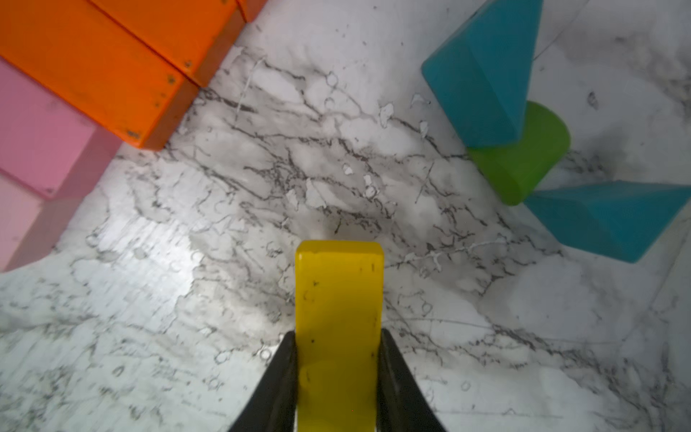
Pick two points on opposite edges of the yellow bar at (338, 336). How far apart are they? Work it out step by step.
Real size ≈ 2.7 cm
Edges: (296, 336), (379, 336)
Size in pixels = 379 - 296 = 83 px
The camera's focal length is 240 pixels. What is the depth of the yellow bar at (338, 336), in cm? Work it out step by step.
Distance from the camera = focal length * real size / size in pixels = 240 * 2.7 / 83 = 7.8 cm
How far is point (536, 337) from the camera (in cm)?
13.6
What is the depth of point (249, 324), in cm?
11.1
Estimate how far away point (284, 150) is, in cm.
10.2
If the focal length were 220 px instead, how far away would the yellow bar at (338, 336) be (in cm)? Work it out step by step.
Distance from the camera = focal length * real size / size in pixels = 220 * 2.7 / 83 = 7.2 cm
